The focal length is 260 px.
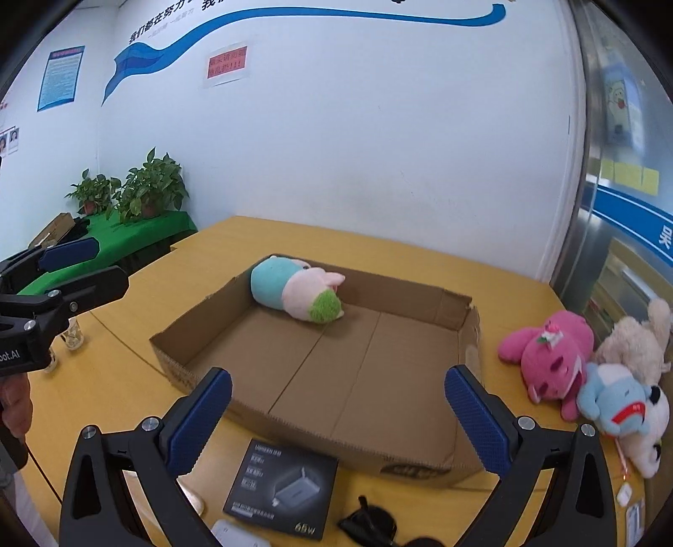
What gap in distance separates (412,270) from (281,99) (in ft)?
2.605

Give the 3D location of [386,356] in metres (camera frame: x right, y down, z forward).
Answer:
(0.084, 0.111, 0.423)

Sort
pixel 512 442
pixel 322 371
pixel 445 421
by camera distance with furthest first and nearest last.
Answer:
pixel 322 371 → pixel 445 421 → pixel 512 442

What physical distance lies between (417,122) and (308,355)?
77.5cm

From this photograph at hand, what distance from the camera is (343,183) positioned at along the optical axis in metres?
0.872

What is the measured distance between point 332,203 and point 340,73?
51.1 centimetres

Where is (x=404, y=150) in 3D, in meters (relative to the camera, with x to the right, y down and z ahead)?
(0.227, -0.467, 0.747)

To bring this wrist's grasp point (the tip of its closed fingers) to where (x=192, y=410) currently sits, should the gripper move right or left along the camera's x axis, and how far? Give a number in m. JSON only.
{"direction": "left", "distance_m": 0.052}

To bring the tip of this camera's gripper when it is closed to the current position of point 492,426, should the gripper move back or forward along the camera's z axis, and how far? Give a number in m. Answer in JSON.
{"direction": "back", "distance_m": 0.065}

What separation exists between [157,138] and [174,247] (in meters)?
0.862

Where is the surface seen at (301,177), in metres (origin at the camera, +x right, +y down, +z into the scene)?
(-0.134, -0.432, 0.908)

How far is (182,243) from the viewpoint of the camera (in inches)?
31.10

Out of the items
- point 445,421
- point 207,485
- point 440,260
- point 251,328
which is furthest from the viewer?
point 440,260

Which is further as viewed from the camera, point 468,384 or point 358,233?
point 358,233

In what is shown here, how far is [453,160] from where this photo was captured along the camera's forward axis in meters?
0.708

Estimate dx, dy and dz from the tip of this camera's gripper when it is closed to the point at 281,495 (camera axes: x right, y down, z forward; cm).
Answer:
(-5.6, 16.6, 6.1)

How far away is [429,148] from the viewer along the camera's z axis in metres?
0.717

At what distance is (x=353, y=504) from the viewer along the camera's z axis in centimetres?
21.8

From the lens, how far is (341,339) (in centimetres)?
45.4

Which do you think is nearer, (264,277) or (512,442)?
(512,442)

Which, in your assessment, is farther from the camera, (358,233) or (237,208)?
(237,208)

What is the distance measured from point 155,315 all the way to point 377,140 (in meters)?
0.831

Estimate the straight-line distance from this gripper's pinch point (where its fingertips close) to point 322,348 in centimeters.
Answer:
30.8

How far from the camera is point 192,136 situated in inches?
37.02

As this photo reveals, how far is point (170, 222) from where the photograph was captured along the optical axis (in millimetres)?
1079

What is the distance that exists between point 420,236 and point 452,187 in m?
0.217

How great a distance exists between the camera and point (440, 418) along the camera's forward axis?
0.317 meters
